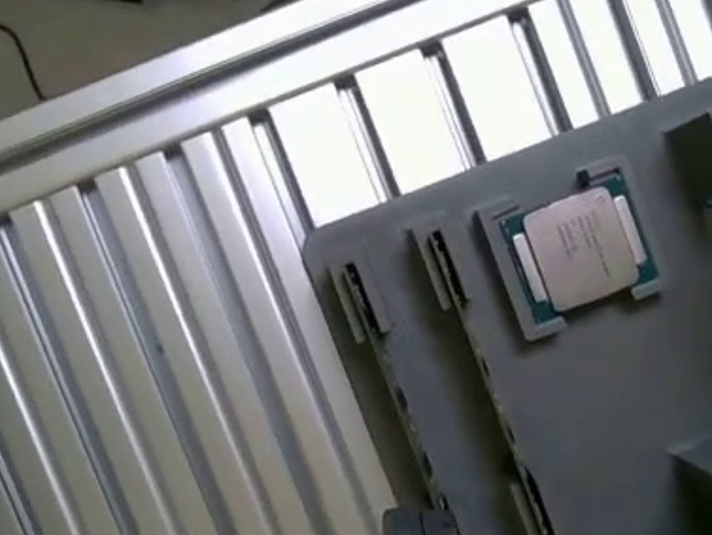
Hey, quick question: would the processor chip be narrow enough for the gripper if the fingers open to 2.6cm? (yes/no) no
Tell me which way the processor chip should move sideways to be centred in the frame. left
